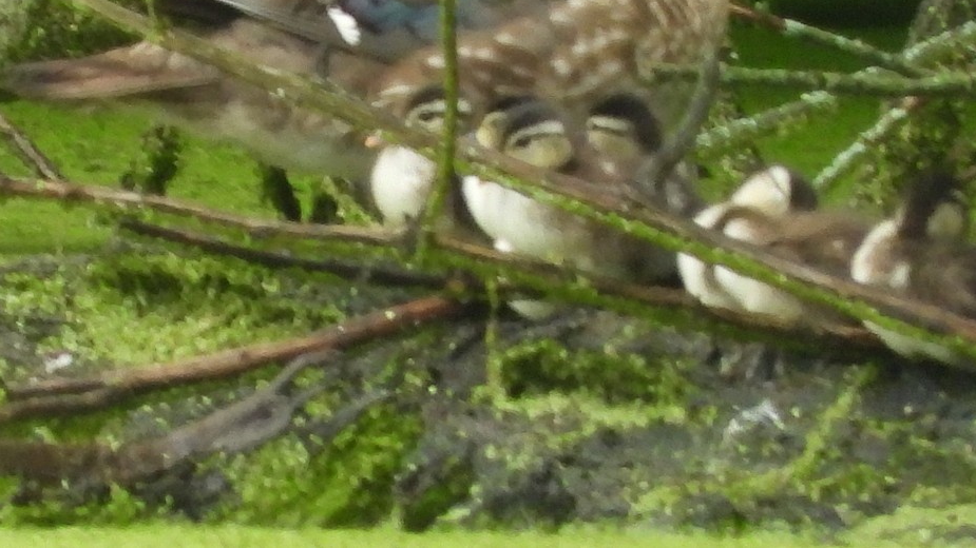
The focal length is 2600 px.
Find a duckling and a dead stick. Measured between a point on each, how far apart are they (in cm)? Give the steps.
Duckling: at (957, 274), depth ≈ 120.2 cm
Dead stick: at (289, 257), depth ≈ 130.5 cm
Offset across the image ≈ 31.9 cm
Depth offset = 130.5 − 120.2 = 10.3 cm
Straight-line distance = √(offset across the image² + depth offset²) = √(31.9² + 10.3²) = 33.5 cm
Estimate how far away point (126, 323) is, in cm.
133.6
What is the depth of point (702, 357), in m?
1.250
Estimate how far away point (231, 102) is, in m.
1.584
